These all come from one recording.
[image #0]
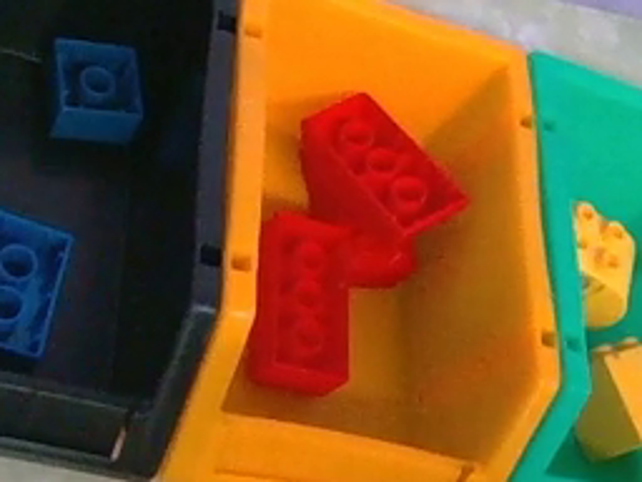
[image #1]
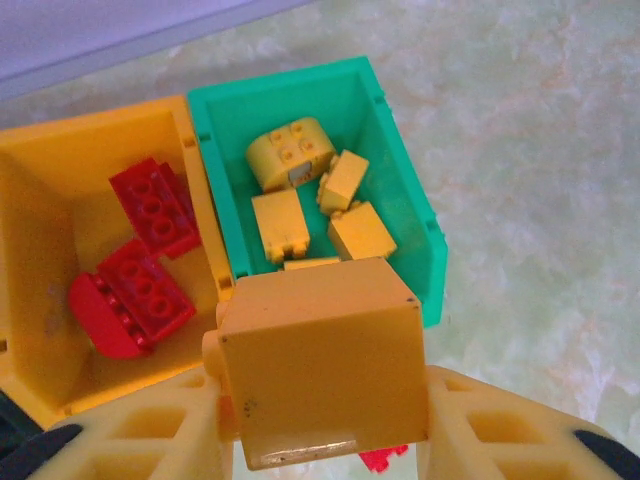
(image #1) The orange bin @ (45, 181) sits 26.1 centimetres from the camera.
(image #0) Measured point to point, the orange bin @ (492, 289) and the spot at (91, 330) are 14.5 centimetres apart.
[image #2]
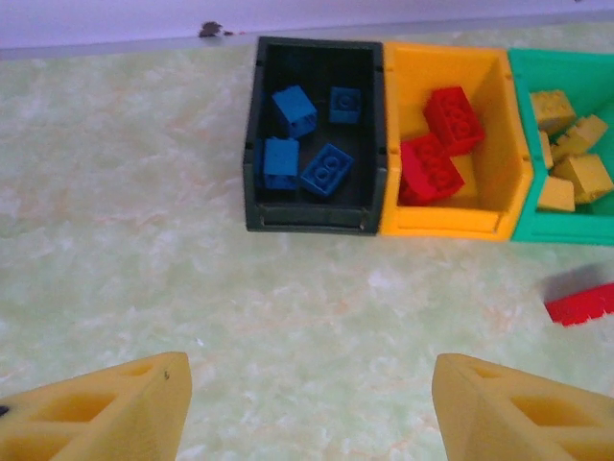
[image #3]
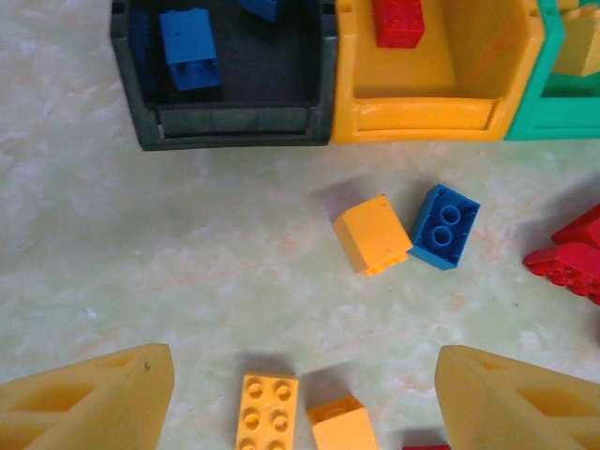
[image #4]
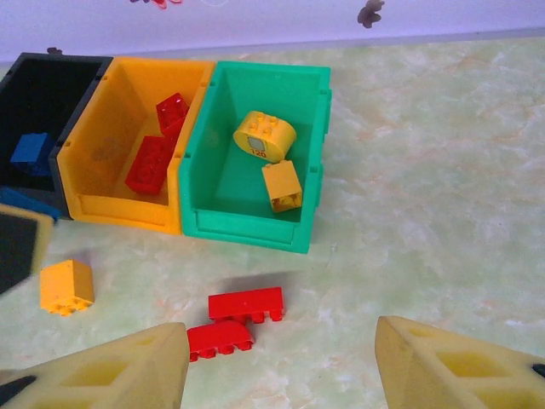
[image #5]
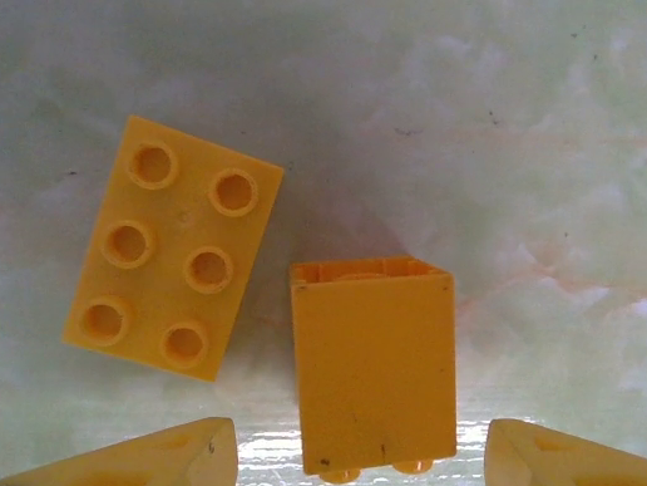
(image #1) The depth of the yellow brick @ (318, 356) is 7.3 centimetres.
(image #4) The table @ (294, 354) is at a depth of 28.7 centimetres.
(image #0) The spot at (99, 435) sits 29.6 centimetres from the camera.
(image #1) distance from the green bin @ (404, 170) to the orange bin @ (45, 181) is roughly 23.6 centimetres
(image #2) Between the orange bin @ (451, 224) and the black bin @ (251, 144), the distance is 19.0 centimetres.
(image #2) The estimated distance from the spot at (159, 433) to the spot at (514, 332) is 35.0 centimetres.
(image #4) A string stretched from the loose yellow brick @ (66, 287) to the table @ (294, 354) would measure 21.4 centimetres.
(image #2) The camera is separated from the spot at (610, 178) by 36.6 centimetres.
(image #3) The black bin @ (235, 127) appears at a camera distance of 23.0 centimetres.
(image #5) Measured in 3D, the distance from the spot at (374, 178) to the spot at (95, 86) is 6.7 centimetres.
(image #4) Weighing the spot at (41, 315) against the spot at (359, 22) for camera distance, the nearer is the spot at (41, 315).
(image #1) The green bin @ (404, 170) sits 23.9 centimetres from the camera.
